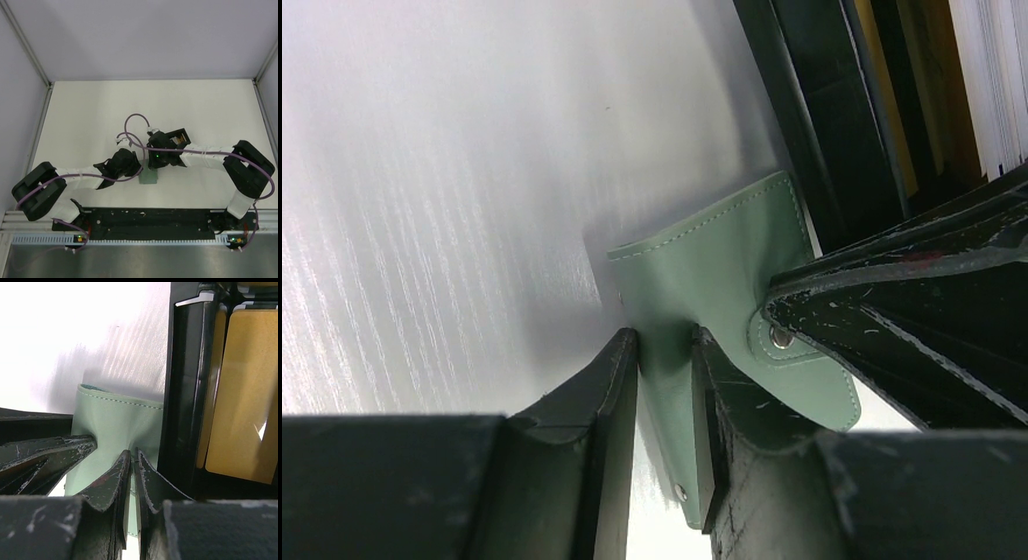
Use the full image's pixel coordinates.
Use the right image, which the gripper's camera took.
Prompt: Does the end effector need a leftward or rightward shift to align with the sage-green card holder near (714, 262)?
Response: right

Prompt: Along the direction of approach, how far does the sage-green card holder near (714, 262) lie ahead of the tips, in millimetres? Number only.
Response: 19

